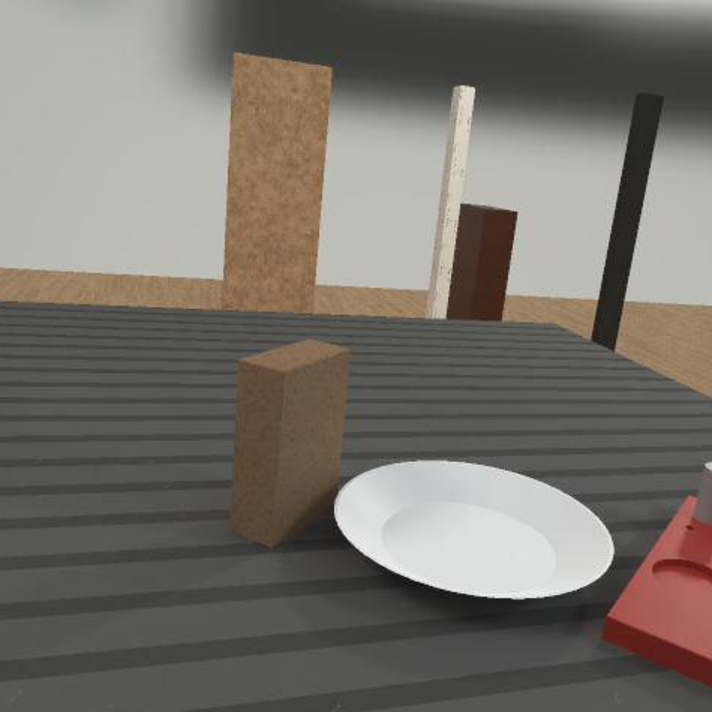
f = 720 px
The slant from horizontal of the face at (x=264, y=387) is 90 deg.
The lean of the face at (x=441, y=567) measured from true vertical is 90 deg.
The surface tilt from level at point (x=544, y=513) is 32 deg.
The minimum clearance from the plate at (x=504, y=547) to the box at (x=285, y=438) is 0.008 m.
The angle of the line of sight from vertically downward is 75 deg.
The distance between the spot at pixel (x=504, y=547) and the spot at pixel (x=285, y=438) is 0.132 m.
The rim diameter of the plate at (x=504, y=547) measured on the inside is 0.143 m.
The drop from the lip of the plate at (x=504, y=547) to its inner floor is 0.015 m.
